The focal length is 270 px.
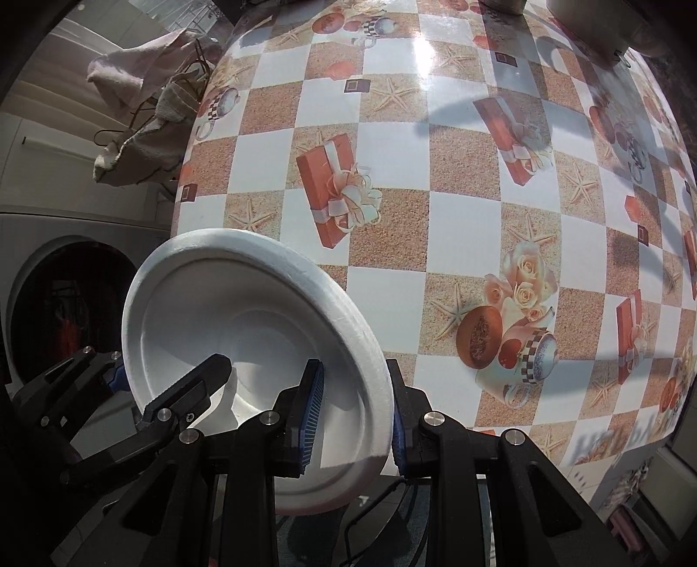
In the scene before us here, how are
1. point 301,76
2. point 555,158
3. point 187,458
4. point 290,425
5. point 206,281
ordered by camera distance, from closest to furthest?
point 187,458 → point 290,425 → point 206,281 → point 555,158 → point 301,76

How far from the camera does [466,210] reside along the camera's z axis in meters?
0.19

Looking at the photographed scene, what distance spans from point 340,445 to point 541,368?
192mm

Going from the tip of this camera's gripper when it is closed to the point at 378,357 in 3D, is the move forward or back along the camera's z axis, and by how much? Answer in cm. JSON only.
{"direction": "back", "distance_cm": 5.0}

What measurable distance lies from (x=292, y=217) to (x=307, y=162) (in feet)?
0.17

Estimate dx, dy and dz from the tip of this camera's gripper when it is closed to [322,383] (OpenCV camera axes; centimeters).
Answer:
(-1.4, 0.3, -0.9)

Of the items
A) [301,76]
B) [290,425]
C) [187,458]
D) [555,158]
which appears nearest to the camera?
[187,458]

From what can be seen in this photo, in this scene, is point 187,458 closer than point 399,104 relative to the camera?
Yes

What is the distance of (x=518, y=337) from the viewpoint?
0.19 m

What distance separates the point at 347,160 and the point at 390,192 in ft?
0.15

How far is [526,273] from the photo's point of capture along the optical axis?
0.618 ft

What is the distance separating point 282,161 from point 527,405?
0.32m

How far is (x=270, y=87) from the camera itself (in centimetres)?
21.4

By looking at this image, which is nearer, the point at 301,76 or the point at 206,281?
the point at 206,281

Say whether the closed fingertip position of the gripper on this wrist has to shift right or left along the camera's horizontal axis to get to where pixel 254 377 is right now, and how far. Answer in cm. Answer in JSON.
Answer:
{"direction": "left", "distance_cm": 5.5}

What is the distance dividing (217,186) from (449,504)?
287 millimetres

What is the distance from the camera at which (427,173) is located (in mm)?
196

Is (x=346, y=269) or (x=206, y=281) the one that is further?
(x=346, y=269)

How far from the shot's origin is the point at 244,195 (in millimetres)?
226

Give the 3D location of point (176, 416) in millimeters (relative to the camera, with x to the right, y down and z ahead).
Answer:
(-74, 50, 88)

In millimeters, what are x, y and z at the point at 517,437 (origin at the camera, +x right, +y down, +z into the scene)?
(51, 43, 63)

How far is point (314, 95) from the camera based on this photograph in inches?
8.18

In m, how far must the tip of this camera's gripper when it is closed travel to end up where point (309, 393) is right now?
0.04

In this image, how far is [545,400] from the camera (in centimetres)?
18.9

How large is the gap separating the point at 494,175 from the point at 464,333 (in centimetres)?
13.6

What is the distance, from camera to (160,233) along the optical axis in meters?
0.72

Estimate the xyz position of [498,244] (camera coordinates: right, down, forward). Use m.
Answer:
(0.119, -0.043, 0.191)
